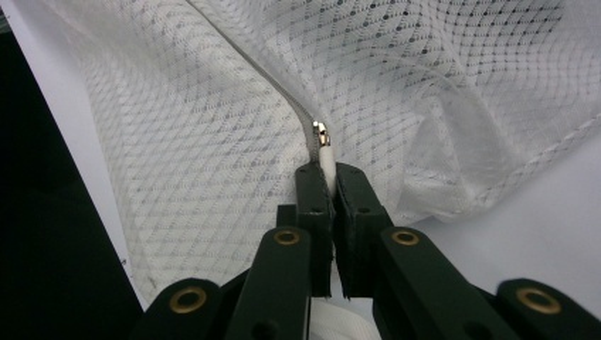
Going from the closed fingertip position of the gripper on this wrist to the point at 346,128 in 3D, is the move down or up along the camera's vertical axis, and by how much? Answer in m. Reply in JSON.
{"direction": "up", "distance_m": 0.026}

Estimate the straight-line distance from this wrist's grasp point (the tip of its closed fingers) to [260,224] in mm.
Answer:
33

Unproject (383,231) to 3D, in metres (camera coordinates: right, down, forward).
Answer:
(0.020, 0.015, 0.073)

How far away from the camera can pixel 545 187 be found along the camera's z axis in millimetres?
162

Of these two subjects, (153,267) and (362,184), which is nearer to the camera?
(362,184)

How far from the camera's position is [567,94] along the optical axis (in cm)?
17.7

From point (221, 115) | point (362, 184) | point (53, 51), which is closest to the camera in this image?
point (362, 184)

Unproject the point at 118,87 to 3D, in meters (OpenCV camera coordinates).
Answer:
(-0.101, -0.046, 0.171)

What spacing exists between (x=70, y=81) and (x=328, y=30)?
0.163 m

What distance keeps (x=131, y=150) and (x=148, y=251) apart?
2.22 inches

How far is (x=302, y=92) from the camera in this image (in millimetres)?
152

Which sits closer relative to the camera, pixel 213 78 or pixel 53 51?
pixel 213 78

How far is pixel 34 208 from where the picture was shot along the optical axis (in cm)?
27.6

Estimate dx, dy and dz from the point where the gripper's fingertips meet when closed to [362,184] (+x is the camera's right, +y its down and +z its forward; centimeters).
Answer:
(1.0, -0.2, -2.0)

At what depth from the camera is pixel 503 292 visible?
0.055 metres

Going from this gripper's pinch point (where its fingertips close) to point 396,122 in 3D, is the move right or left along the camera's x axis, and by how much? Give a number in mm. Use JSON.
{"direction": "right", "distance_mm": 37}

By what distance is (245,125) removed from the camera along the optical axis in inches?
5.56

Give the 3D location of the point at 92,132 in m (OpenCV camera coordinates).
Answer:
(-0.118, -0.021, 0.175)

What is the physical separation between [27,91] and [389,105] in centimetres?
38.8

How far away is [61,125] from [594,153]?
0.989ft

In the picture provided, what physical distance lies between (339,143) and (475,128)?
77mm

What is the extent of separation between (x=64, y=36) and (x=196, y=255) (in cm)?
18.5

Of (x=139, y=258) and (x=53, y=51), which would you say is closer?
(x=139, y=258)

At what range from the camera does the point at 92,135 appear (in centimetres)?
17.4

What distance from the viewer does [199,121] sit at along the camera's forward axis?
15.1 centimetres

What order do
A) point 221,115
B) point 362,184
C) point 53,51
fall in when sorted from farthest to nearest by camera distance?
point 53,51, point 221,115, point 362,184

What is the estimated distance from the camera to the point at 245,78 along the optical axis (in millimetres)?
142
